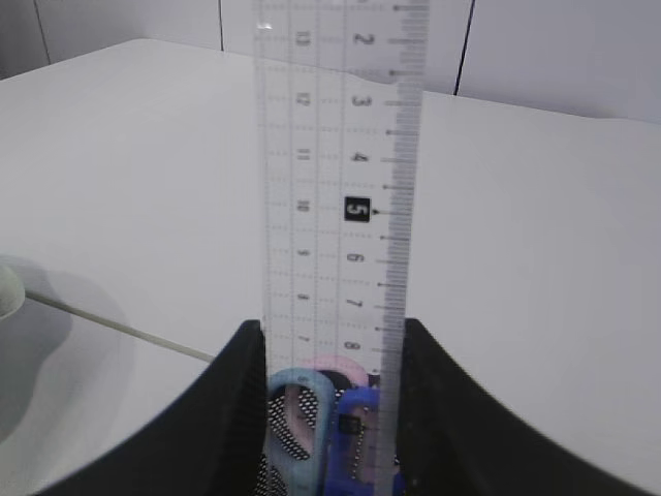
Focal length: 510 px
1. Compute the depth of the ruler @ (336, 186) in camera coordinates. (Unit: inches)
4 inches
2. Looking at this photo, would you say point (340, 109) is nearer to the camera than point (600, 57)?
yes
3. what's the real distance the ruler @ (336, 186) to point (181, 192)
(Unit: inches)
15 inches
4. Is the camera more than 10 inches away from point (181, 192)?
yes
5. Which is nearer to us in this shot, point (5, 439) or point (560, 75)?
point (5, 439)
